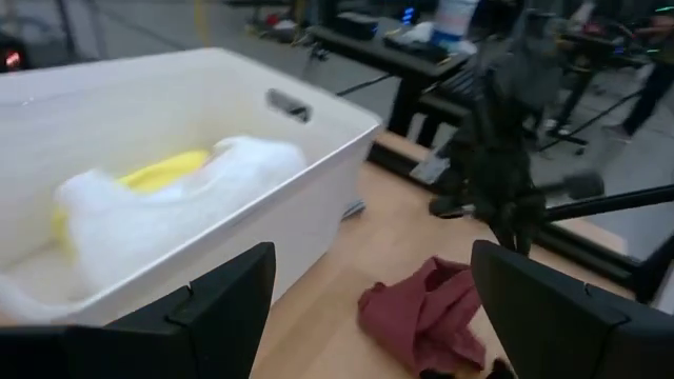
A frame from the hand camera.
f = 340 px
Side offset from my fingertips to the maroon cloth seen at [417, 312]?
A) left: 9 centimeters
B) right: 9 centimeters
B) right: 9 centimeters
How much reach is still needed along the approach axis to get level with the maroon cloth seen at [417, 312]?
A) 12 centimeters
B) 25 centimeters
C) 36 centimeters
D) 18 centimeters
B) 25 centimeters
